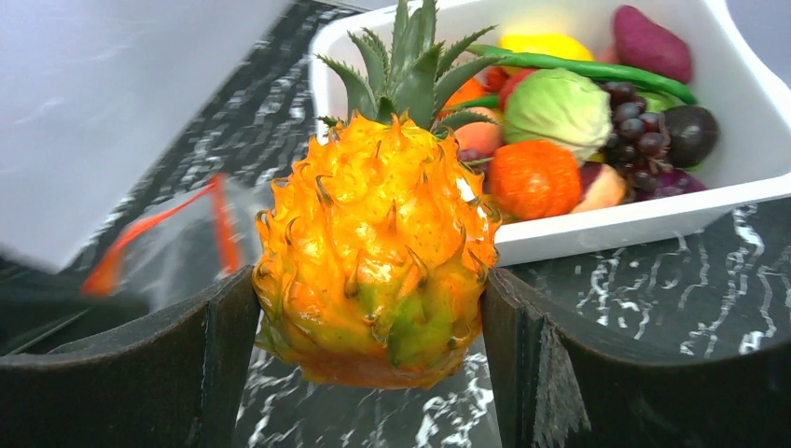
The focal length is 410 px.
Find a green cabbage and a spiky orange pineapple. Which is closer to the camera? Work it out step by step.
Green cabbage: at (559, 103), depth ≈ 36.2 cm
Spiky orange pineapple: at (377, 260), depth ≈ 11.9 cm
Comparison: 11.9 < 36.2
Closer to the camera: spiky orange pineapple
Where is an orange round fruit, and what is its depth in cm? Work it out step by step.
Position in the image: (534, 172)
Edge pixels: (490, 187), (579, 171)
Span in the image = √((579 − 490)² + (187 − 171)²) = 90 px
True span ≈ 7.5 cm
Depth = focal length × true span / span in the image = 410 × 7.5 / 90 = 34.2 cm
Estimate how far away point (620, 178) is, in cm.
41.7
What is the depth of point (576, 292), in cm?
44.2
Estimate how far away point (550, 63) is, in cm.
45.4
